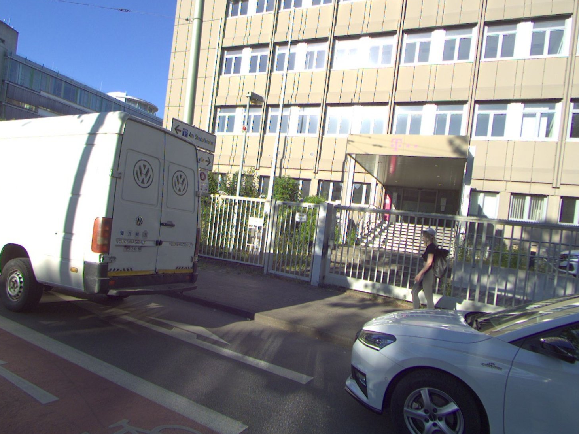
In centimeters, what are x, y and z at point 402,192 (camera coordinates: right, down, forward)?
(735, -154, 2626)

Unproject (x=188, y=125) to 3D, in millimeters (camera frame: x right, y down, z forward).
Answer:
(-2709, -2343, 10290)

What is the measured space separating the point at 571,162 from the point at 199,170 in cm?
2402

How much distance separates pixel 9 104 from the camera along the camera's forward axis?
188ft

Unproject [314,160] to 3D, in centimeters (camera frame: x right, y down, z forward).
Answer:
(172, -388, 2821)

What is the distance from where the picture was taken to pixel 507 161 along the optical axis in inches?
943

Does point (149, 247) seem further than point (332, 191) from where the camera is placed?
No

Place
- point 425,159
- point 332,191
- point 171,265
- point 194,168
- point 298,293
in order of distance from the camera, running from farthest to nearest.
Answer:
point 332,191 > point 425,159 > point 298,293 > point 194,168 > point 171,265

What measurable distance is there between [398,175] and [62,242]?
1919 centimetres

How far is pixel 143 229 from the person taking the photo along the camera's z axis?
482cm

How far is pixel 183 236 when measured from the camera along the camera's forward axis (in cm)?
551

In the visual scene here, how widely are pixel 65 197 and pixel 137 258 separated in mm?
1100

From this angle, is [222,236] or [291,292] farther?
[222,236]

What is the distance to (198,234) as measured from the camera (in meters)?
5.77

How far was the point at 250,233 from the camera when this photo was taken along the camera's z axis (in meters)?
12.9

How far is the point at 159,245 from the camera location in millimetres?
5035

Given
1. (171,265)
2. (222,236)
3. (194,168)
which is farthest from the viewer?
(222,236)

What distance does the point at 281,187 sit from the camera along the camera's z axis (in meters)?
25.3

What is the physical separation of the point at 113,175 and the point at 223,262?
22.6 feet

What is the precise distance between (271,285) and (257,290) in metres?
0.98

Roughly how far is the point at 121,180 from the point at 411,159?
566 inches

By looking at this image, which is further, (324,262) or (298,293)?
(324,262)

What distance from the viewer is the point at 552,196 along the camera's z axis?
23.0 m
